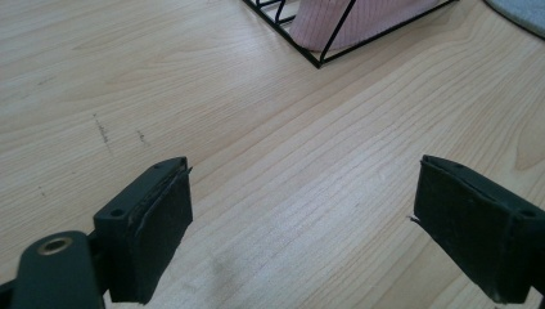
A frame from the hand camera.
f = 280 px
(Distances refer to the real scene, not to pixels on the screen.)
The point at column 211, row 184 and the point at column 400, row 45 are 20.2cm apart.
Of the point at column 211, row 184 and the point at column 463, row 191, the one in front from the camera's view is the point at column 463, row 191.
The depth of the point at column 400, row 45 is 24.3cm.
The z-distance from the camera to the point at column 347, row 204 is 16.3cm.
